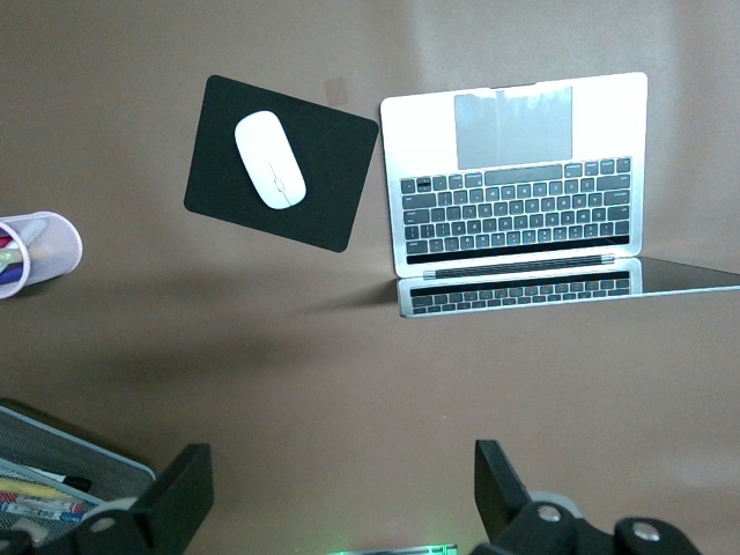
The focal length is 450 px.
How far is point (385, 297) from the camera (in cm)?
56.8
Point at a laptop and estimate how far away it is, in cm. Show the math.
Pixel: (515, 182)
Edges: (390, 207), (643, 183)
Size in pixels = sqrt((643 - 390)**2 + (207 - 183)**2) = 254 px
Real size ~ 30.1 cm
Depth = focal length * real size / size in pixels = 450 * 30.1 / 254 = 53.3 cm
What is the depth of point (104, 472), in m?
0.59
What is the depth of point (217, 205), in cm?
54.6
